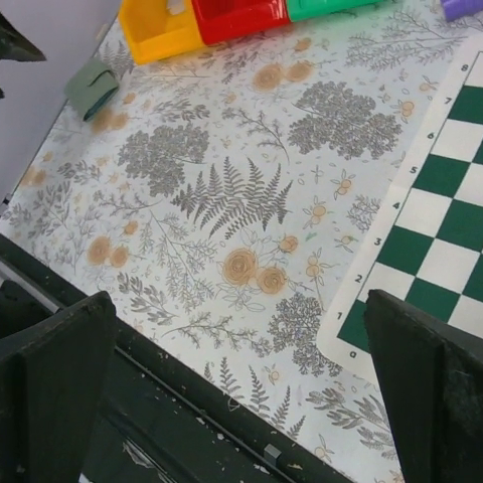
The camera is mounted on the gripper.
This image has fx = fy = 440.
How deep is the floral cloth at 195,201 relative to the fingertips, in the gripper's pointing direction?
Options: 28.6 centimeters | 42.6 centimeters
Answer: 28.6 centimeters
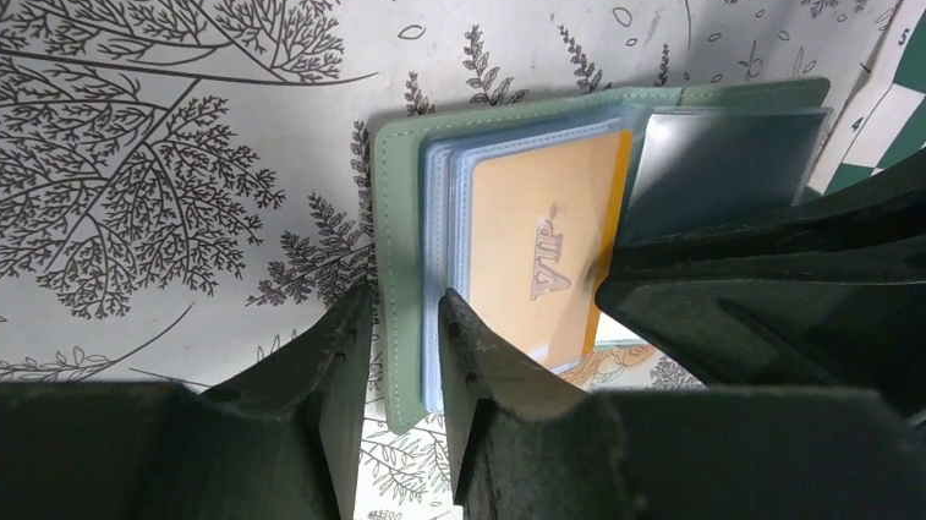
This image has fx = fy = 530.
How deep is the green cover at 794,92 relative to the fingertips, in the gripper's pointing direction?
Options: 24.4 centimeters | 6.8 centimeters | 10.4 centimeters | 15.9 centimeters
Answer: 6.8 centimeters
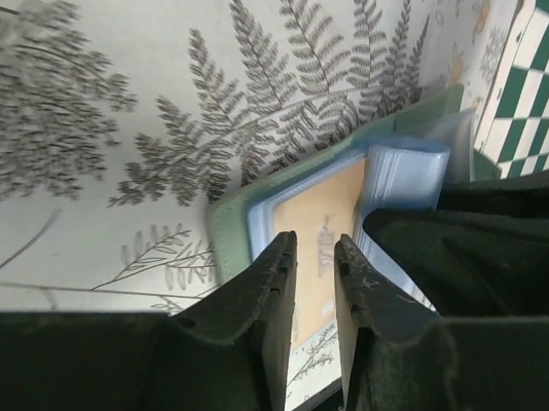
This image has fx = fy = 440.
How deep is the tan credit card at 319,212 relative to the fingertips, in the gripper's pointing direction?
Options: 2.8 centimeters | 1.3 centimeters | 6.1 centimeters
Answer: 2.8 centimeters
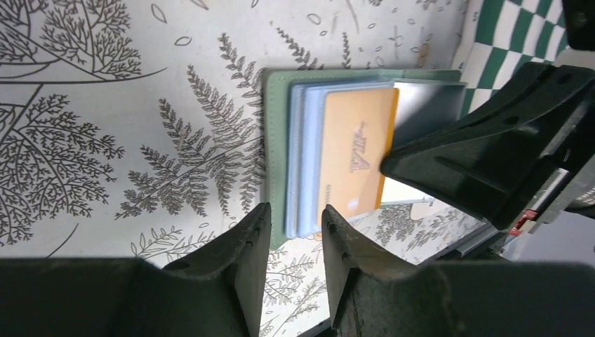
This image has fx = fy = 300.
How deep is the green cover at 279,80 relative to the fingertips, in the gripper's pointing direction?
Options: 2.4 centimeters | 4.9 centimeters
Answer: 4.9 centimeters
